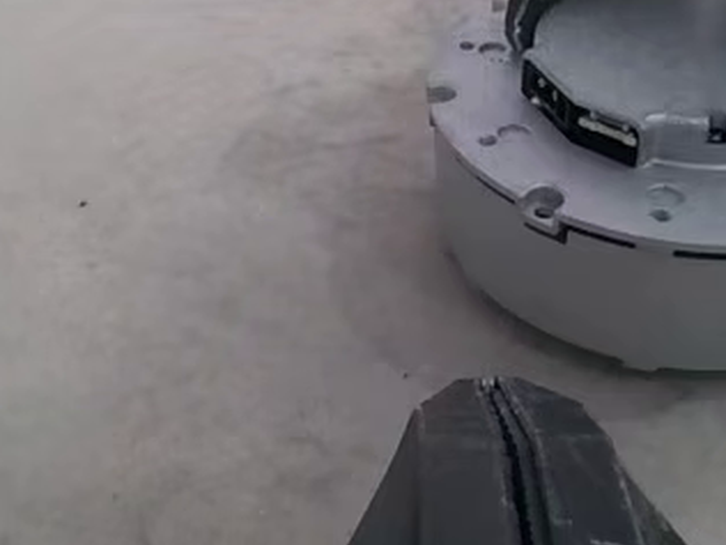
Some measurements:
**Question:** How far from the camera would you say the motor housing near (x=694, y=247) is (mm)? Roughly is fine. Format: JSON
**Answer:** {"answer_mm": 122}

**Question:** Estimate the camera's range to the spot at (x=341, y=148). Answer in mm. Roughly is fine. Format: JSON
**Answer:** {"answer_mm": 197}

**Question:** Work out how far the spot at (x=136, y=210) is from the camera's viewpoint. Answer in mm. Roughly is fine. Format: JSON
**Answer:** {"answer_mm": 185}

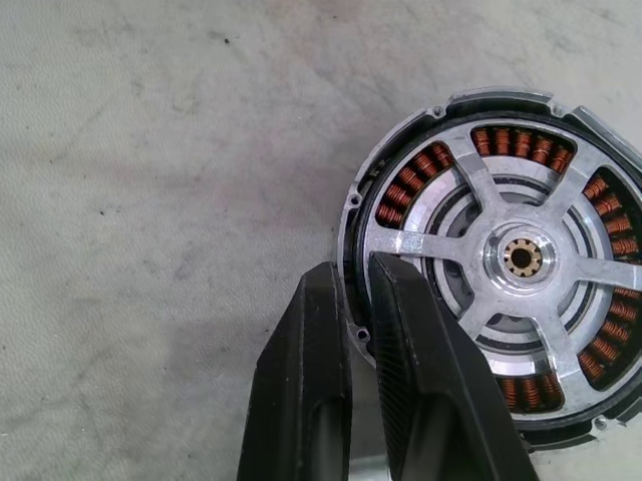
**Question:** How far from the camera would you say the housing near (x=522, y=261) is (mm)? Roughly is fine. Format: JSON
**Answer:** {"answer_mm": 97}

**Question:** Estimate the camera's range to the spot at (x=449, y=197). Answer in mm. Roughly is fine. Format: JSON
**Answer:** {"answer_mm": 105}

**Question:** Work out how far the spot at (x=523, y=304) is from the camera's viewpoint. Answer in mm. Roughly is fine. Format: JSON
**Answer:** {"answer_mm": 95}

